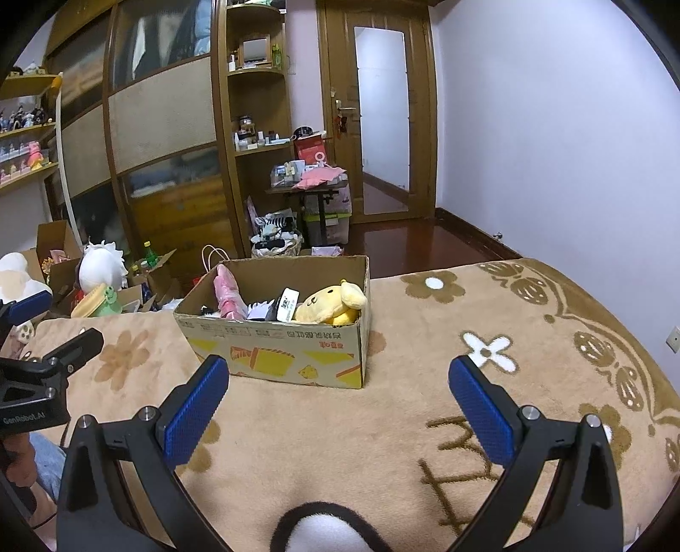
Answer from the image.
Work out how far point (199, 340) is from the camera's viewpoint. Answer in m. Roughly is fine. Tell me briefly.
Somewhere near 0.3 m.
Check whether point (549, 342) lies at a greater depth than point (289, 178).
no
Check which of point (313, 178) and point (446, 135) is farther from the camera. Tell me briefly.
point (446, 135)
